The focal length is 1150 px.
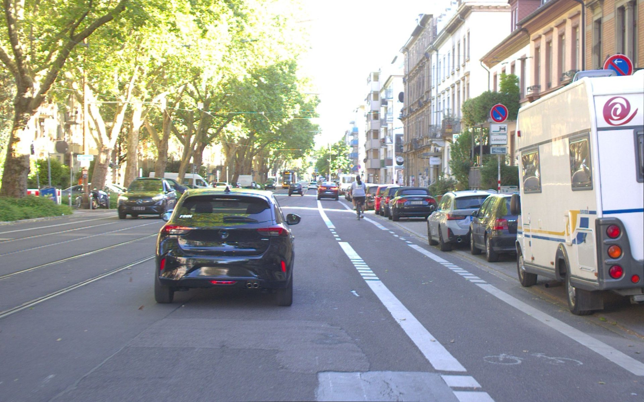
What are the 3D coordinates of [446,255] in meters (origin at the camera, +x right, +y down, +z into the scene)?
(2.89, 1.32, 26.16)

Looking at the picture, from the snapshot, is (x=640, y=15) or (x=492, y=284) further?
(x=640, y=15)

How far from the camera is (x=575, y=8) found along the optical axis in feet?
143

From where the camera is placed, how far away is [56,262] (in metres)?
20.7

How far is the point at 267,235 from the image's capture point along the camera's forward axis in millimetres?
13258

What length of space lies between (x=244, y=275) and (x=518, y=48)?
1763 inches

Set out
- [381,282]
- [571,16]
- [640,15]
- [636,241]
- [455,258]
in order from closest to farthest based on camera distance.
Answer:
[636,241]
[381,282]
[455,258]
[640,15]
[571,16]

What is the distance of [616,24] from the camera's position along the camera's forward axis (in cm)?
3785

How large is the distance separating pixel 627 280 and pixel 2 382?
6.68 metres

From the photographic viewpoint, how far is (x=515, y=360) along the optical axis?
407 inches

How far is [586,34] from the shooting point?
42.6 meters

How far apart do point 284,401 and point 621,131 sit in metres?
5.80

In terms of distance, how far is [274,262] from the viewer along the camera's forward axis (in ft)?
43.0

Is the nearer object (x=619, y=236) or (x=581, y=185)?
(x=619, y=236)

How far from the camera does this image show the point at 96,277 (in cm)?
1771

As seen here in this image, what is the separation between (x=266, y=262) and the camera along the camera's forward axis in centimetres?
1320

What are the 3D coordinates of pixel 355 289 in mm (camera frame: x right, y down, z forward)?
(529, 1359, 16918)

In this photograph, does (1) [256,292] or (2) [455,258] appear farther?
(2) [455,258]

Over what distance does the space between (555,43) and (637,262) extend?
36.5 meters

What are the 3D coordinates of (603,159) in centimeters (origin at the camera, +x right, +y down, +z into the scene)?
(303, -39, 1229)

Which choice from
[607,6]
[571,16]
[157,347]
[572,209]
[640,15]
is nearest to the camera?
[157,347]

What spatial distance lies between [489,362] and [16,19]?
46940mm

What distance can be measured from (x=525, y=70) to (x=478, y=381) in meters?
47.1
